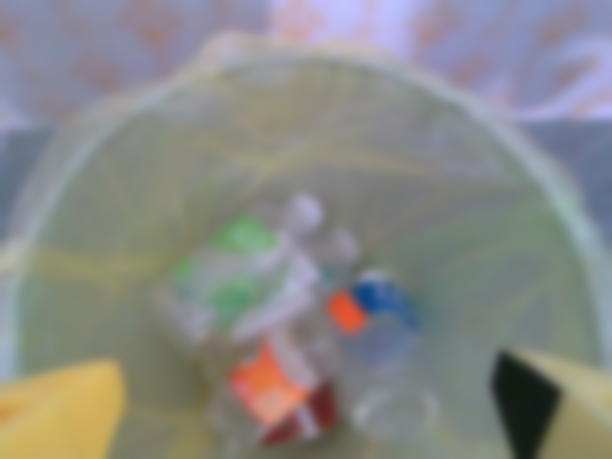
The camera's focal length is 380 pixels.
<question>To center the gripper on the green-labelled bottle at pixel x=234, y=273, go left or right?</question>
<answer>Left</answer>
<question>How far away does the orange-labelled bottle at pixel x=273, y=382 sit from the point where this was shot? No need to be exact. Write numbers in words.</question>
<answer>Twenty-eight centimetres</answer>
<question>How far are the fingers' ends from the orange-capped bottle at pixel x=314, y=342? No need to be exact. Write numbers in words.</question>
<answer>Twenty centimetres</answer>
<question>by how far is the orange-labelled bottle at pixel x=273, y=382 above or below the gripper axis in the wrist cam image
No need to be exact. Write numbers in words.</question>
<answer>Fifteen centimetres down</answer>
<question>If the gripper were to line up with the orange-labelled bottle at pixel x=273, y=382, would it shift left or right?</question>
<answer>Left</answer>
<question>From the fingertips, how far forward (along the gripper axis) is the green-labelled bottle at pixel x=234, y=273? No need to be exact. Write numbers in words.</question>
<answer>Fifteen centimetres</answer>
